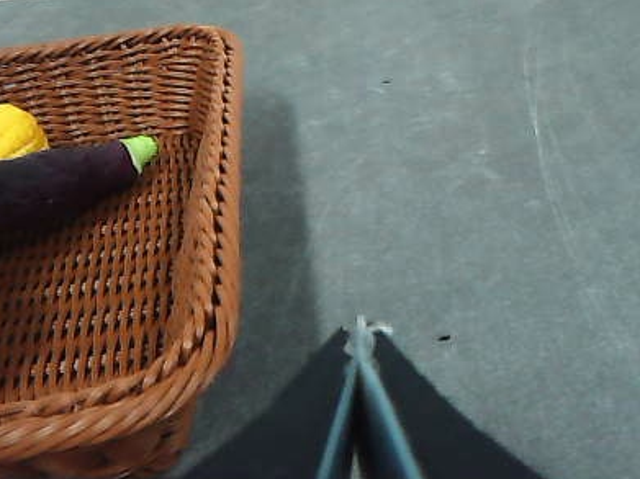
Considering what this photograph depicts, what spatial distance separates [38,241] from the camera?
35.5cm

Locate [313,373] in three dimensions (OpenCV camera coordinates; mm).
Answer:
(-1, 19, 107)

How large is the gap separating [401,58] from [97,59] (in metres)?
0.203

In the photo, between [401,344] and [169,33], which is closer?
[401,344]

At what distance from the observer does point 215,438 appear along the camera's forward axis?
0.877ft

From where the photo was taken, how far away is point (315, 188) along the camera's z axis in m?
0.387

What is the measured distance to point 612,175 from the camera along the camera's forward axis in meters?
0.365

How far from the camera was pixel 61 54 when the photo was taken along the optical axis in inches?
16.20

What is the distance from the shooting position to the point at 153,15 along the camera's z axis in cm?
62.4

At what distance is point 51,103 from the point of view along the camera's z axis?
0.421 m

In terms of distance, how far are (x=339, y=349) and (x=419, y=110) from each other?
0.346 metres

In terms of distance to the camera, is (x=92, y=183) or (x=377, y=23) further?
(x=377, y=23)

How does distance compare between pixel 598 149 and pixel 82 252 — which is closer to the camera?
pixel 82 252

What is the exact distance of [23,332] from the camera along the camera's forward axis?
0.308 meters

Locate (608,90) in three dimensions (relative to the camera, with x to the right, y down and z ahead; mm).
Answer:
(175, -91, 436)

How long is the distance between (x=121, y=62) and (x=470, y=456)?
375 mm

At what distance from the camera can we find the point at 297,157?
1.360 ft

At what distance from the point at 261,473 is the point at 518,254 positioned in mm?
264

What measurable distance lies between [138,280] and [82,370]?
1.99 inches

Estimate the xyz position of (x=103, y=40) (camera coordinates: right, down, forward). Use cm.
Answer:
(-11.9, -11.1, 41.2)

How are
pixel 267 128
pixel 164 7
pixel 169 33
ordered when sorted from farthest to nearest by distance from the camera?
pixel 164 7 > pixel 267 128 > pixel 169 33

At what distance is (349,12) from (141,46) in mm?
226

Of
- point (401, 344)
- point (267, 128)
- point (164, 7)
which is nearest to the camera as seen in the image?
point (401, 344)
